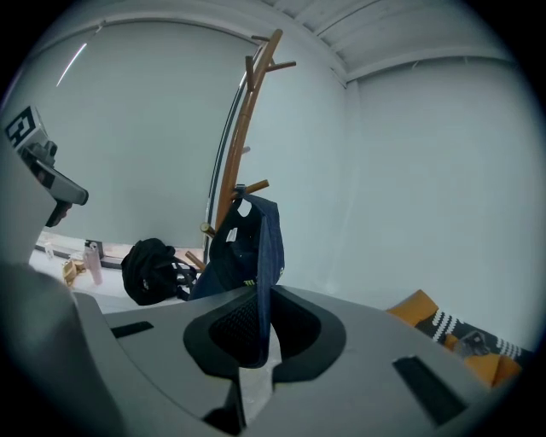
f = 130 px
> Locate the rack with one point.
243,127
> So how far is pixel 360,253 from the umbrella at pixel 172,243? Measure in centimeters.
Can't see any umbrella.
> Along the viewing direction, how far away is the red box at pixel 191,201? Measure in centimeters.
No red box in view.
